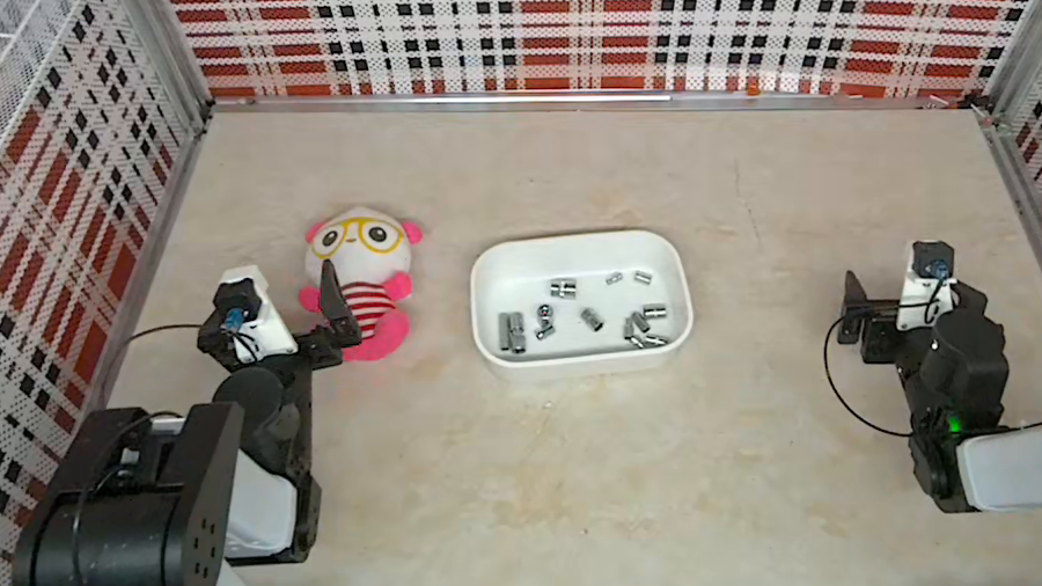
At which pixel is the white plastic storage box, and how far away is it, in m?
(540, 298), 1.017 m
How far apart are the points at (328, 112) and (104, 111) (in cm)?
30.8
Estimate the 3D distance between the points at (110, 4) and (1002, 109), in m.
1.237
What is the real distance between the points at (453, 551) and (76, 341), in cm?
50.2
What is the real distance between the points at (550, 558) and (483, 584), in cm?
7.0
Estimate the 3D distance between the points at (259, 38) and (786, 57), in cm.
76.5
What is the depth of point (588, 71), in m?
1.280
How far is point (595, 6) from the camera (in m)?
1.174
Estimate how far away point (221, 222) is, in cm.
110.0
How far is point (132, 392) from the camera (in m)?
0.947
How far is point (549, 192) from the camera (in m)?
1.135
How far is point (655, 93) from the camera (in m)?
1.289
